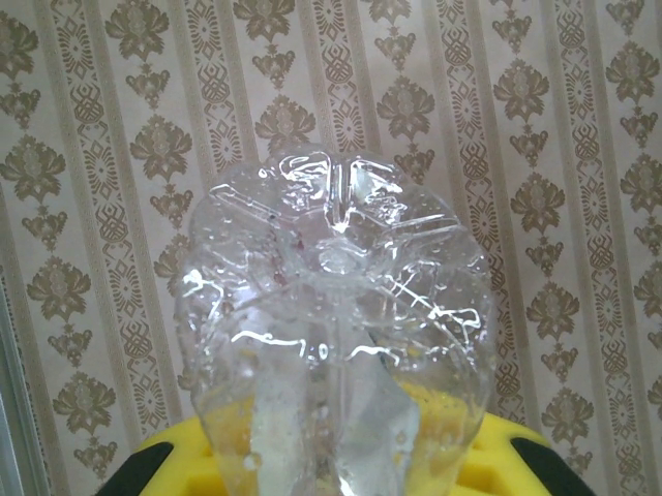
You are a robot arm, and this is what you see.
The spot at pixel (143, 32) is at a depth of 441 mm.
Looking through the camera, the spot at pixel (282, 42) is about 452 mm away.
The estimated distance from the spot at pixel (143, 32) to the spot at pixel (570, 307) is 593 mm.
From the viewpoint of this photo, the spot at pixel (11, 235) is 444 mm away.
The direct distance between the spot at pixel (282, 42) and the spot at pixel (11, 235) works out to 371 mm.
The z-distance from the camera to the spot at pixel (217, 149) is 454 mm.
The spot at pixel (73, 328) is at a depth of 454 mm.
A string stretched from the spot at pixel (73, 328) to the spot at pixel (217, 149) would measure 261 mm.
